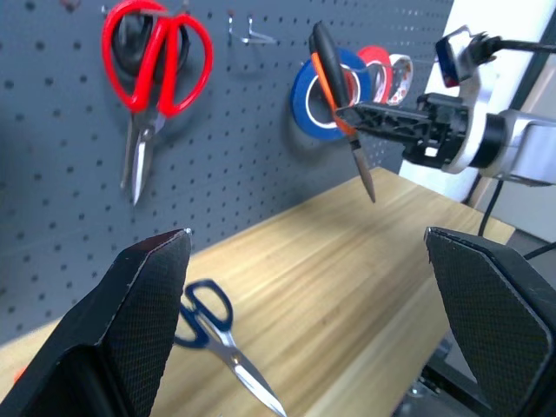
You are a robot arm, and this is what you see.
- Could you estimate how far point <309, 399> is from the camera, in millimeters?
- 312 mm
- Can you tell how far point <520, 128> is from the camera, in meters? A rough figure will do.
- 0.28 m
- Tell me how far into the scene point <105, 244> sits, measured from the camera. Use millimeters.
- 346 mm
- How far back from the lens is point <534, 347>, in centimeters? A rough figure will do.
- 6 cm
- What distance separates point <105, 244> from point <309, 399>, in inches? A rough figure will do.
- 10 in
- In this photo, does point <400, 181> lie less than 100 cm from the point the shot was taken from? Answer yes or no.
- Yes
